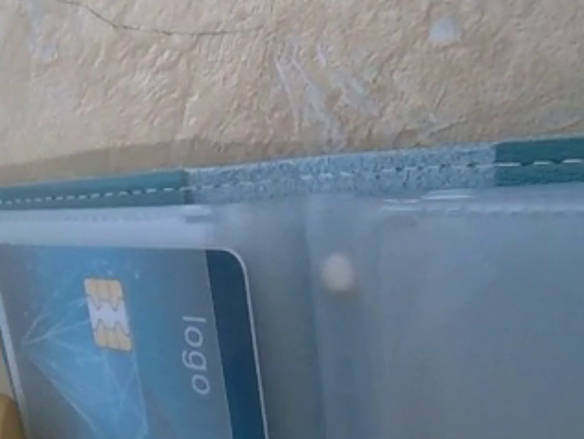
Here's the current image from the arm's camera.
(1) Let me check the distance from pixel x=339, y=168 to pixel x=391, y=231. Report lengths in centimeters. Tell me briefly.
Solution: The vector from pixel x=339, y=168 to pixel x=391, y=231 has a length of 1.2 centimeters.
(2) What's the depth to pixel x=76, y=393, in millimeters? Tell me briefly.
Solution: Seen from the camera, pixel x=76, y=393 lies at a depth of 116 millimeters.
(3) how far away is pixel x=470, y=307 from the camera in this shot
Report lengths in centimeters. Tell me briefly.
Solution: Relative to the camera, pixel x=470, y=307 sits at a depth of 8.1 centimeters.
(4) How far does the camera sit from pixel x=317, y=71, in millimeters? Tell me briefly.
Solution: Measured from the camera, pixel x=317, y=71 is 94 millimeters away.
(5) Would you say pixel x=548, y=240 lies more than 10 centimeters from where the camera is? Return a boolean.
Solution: false
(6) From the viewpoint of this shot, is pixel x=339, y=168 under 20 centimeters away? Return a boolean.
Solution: true
